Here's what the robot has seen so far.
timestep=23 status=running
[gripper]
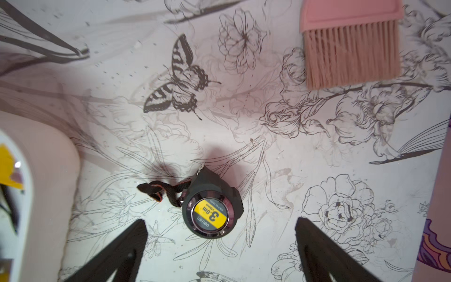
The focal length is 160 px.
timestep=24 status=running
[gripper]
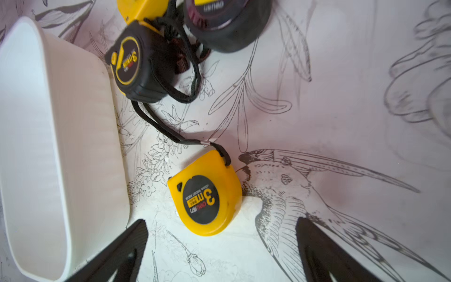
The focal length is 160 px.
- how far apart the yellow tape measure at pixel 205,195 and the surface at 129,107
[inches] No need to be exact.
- 6 in
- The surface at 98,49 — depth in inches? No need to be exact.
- 8 in
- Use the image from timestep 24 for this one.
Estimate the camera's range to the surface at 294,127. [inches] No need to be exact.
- 5 in
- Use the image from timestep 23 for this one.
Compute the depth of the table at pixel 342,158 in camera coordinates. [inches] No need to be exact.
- 8 in
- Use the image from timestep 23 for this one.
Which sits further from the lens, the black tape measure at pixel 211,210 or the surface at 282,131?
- The surface at 282,131
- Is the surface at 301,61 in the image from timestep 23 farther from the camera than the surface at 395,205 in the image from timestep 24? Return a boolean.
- True
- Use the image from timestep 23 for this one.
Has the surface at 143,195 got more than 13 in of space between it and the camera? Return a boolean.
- False
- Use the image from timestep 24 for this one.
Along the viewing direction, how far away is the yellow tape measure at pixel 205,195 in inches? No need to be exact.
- 5 in
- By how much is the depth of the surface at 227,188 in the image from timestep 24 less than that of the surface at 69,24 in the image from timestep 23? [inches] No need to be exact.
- 2 in
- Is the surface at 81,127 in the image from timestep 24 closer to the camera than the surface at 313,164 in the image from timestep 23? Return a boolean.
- True
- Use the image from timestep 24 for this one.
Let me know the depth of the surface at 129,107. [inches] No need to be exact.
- 8 in
